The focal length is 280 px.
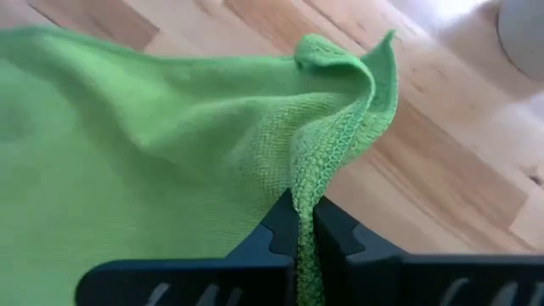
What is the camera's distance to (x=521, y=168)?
229 mm

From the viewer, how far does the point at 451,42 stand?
0.227 m

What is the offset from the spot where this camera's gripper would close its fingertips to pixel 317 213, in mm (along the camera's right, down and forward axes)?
(2, -1, -27)

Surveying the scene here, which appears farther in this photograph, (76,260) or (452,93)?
(452,93)

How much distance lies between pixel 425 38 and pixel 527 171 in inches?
5.56

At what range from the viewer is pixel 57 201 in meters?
0.177

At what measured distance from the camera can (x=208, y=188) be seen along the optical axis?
18.4 cm

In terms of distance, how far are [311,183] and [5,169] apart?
7.84 inches

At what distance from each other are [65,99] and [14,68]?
37mm

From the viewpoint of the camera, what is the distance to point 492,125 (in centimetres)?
22.8

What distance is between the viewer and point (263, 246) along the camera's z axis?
0.063 metres

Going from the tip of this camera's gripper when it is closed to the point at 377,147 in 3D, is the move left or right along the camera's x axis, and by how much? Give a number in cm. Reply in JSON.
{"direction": "right", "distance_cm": 6.8}

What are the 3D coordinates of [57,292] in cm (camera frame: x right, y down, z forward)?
(-13.9, 8.8, 17.4)

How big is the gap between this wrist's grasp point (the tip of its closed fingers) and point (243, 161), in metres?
0.074

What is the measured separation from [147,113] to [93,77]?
41 mm

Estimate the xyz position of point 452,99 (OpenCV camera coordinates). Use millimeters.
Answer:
(145, -45, 224)

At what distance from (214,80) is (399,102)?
0.471ft

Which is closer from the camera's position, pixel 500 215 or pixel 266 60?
pixel 266 60

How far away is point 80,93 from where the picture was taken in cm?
18.0

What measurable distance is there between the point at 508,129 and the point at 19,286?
376mm

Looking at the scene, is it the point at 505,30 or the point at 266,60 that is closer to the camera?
the point at 266,60

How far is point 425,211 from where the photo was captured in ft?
0.706

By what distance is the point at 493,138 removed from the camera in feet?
0.746

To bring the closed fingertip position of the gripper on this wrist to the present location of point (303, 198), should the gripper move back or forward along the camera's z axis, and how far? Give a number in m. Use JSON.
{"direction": "back", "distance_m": 0.018}

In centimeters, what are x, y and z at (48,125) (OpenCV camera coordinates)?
(-15.0, -1.9, 17.9)
